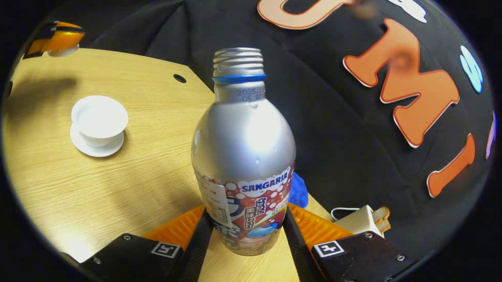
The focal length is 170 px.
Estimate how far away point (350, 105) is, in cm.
39.3
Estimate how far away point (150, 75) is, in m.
0.486
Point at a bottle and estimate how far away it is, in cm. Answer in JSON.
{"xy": [242, 146], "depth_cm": 7.3}
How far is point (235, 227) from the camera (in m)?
0.092
